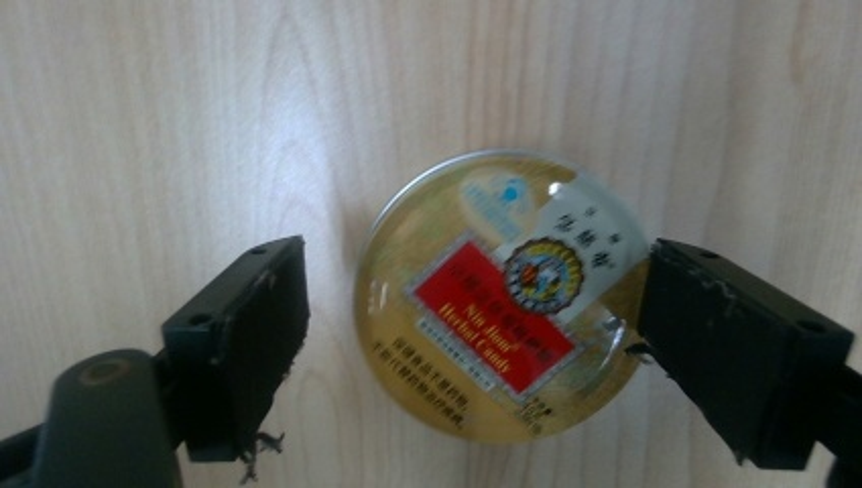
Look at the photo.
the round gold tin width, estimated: 2.4in.
